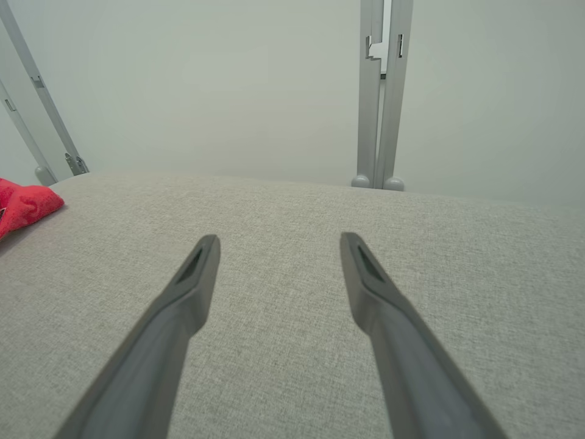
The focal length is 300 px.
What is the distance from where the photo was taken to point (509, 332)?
192 millimetres

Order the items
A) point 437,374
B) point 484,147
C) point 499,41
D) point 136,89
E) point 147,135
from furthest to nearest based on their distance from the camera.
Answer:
point 147,135, point 136,89, point 484,147, point 499,41, point 437,374

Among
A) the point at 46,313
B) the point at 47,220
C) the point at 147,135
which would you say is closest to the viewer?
the point at 46,313

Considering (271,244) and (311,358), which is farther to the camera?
(271,244)

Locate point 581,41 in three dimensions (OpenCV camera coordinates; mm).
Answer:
(401, -248, 426)

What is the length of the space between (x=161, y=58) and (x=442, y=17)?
0.580 m

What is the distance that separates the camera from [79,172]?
41.15 inches

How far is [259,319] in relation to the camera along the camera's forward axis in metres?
0.212

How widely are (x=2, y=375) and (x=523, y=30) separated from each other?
2.324ft

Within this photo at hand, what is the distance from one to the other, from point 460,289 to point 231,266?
17.6 centimetres

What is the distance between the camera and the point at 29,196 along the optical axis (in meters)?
0.350

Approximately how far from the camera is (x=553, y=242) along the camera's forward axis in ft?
0.855

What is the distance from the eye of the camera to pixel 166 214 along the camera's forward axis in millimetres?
346

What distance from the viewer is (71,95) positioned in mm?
858

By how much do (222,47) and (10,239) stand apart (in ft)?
1.696

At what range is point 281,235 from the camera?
0.292m

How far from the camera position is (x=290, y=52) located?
574mm

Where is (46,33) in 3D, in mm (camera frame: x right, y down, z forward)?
(-684, -520, 760)

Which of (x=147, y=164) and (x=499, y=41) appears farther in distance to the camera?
(x=147, y=164)

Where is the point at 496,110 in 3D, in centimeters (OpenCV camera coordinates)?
(33.3, -17.8, 51.1)

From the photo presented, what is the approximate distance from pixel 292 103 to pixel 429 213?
1.372 feet

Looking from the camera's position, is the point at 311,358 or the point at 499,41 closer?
the point at 311,358

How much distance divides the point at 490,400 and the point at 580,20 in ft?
1.738
